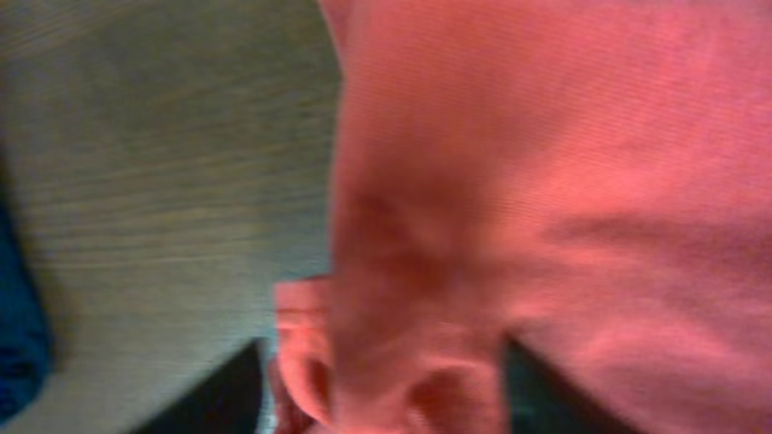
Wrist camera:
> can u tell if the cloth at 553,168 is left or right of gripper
right
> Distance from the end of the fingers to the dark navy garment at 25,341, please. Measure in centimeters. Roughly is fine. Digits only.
23
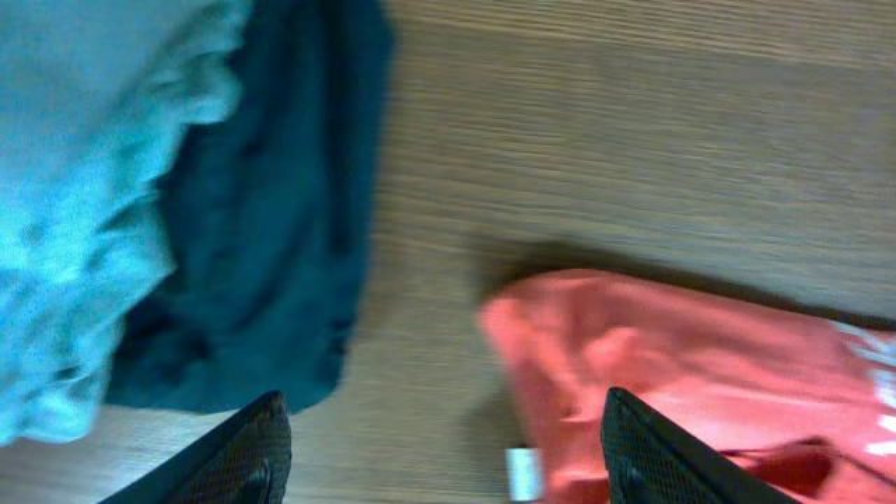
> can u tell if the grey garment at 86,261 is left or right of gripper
left
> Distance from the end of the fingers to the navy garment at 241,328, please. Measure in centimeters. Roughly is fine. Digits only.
12
